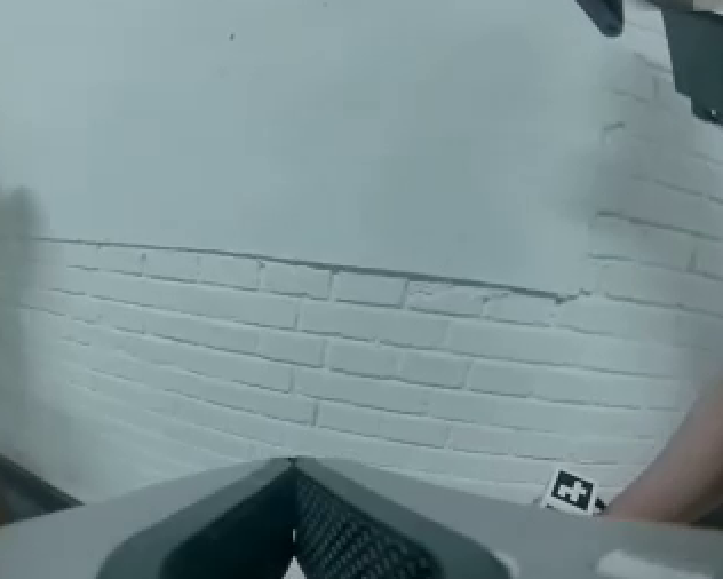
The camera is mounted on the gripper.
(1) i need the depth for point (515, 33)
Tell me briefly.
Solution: The scene depth at point (515, 33) is 43.7 cm.
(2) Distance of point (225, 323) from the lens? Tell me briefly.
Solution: Point (225, 323) is at a depth of 58.3 cm.
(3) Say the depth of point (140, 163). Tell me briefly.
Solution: The scene depth at point (140, 163) is 52.4 cm.
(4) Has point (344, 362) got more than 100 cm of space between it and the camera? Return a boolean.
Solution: false
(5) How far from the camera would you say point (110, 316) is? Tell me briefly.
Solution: Point (110, 316) is at a depth of 60.7 cm.
